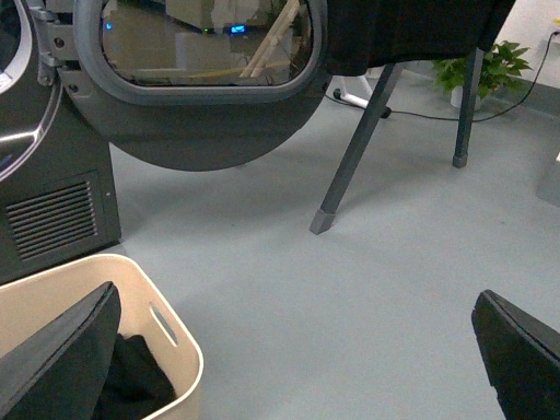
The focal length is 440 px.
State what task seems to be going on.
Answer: Handling laundry at a dryer or washer
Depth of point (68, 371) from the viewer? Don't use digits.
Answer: seven centimetres
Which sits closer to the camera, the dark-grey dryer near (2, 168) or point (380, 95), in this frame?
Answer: the dark-grey dryer near (2, 168)
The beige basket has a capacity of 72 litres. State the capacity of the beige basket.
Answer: 72 litres
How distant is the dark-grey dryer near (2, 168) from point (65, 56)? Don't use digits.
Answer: twenty-four centimetres
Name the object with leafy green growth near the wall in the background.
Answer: It is a potted plant.
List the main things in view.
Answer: There is a grey machine with an open round door, a beige basket with dark cloth inside, a potted plant, a black cable, dark angled legs and two gripper fingers on a grey floor.
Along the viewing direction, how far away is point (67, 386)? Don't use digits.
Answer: seven centimetres
